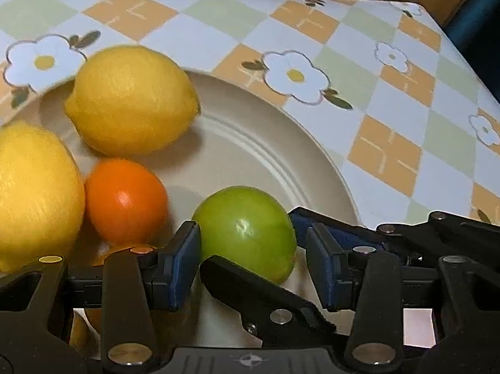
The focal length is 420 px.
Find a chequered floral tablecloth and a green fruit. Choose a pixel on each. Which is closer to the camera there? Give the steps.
Chequered floral tablecloth: at (400, 92), depth ≈ 34.7 cm
Green fruit: at (245, 230), depth ≈ 16.0 cm
Compare the depths: 16.0 < 34.7
Answer: green fruit
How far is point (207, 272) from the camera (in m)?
0.155
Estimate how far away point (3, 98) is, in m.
0.219
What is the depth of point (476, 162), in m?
0.325
